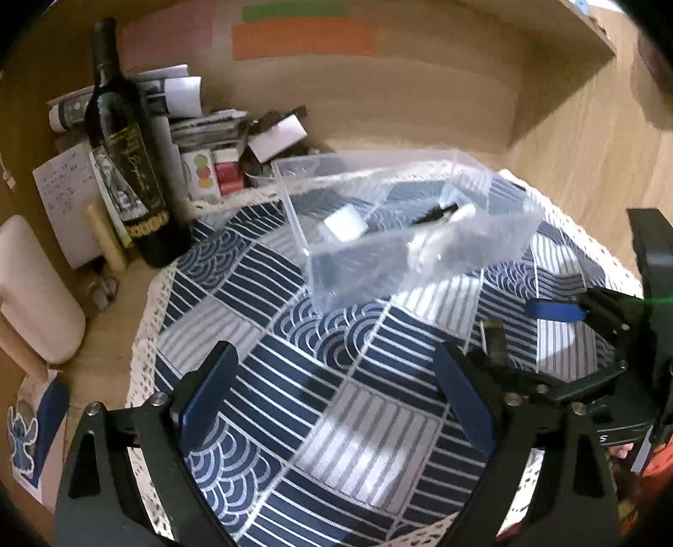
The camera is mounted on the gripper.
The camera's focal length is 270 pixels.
Q: Farther one, the surface at (154, 94) or the surface at (188, 424)? Tell me briefly.
A: I think the surface at (154, 94).
Q: If I'm looking through this camera, how far away is the surface at (513, 121) (centimeters)? Round it. Tell me briefly.
A: Maybe 39 cm.
Q: I'd like the distance from the camera to the surface at (292, 438). (Unit: centimeters) Round it. Tell me briefly.
A: Maybe 14 cm.
Q: Kindly provide the distance between the surface at (191, 201) and the surface at (292, 438). (Unit: centimeters) Round it. Tell me briefly.
A: About 28 cm.
Q: Checking: how far is the surface at (192, 148) from my camera right now (centimeters)? Round it. Tell me briefly.
A: It's 24 cm away.
Q: the surface at (191, 201) further than 10 cm from cam
Return a boolean.
A: True
